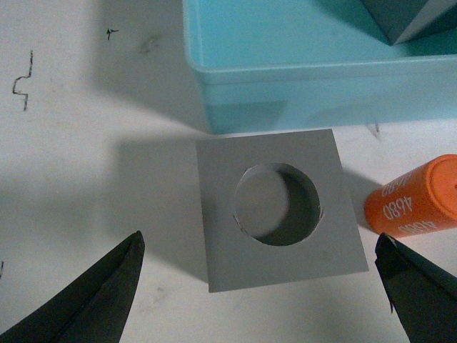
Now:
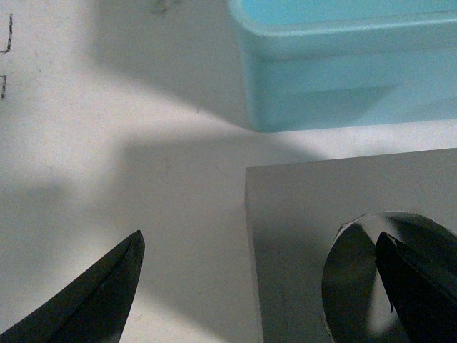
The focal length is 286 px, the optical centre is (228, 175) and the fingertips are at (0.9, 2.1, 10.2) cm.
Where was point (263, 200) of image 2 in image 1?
[204, 160]
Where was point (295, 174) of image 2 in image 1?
[222, 145]
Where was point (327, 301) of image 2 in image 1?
[240, 215]
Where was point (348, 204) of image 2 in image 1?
[250, 160]
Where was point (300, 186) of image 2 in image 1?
[224, 152]
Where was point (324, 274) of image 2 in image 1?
[237, 199]
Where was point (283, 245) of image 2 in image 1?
[215, 185]
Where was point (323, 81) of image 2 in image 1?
[245, 97]
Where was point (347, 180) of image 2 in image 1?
[250, 147]
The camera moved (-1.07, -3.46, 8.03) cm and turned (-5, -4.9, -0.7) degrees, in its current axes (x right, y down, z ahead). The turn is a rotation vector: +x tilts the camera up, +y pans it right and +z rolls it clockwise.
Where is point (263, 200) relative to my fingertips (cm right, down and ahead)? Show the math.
In image 1: (204, 160)
Lens distortion: small
With the camera's turn undone = (204, 160) rotated by (5, 4.9, 0.7) degrees = (229, 135)
Disparity in y = 135 − 200 = -65 px
Pixels from centre = 135 − 175 = -40 px
Depth = (focal length × move down − pixels from centre × move ahead) / disparity = (286 × (-3.46) − (-40) × 8.03) / (-65) = (-989.56 − (-321.2)) / (-65) = -668.36 / (-65) = 10.3 cm
Right of the camera = (x − centre x) × depth / focal length = (263 − 228) × 10.3 / 286 = 1.3 cm
Down from the camera = (y − centre y) × depth / focal length = (200 − 175) × 10.3 / 286 = 0.9 cm
Offset = (right, down, depth) − fingertips = (1.3, 0.9, 10.3) − (0.9, 2.1, 10.2) = (0.4, -1.2, 0.1) cm
Would closing now pinch that exact spot? maybe
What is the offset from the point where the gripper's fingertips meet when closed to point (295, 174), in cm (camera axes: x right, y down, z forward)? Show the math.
In image 1: (222, 145)
Lens distortion: small
With the camera's turn undone = (222, 145) rotated by (5, 4.9, 0.7) degrees = (247, 119)
Disparity in y = 119 − 174 = -55 px
Pixels from centre = 119 − 175 = -56 px
Depth = (focal length × move down − pixels from centre × move ahead) / disparity = (286 × (-3.46) − (-56) × 8.03) / (-55) = (-989.56 − (-449.68)) / (-55) = -539.88 / (-55) = 9.8 cm
Right of the camera = (x − centre x) × depth / focal length = (295 − 228) × 9.8 / 286 = 2.3 cm
Down from the camera = (y − centre y) × depth / focal length = (174 − 175) × 9.8 / 286 = 0.0 cm
Offset = (right, down, depth) − fingertips = (2.3, 0.0, 9.8) − (0.9, 2.1, 10.2) = (1.4, -2.1, -0.4) cm
Would closing now pinch that exact spot? no
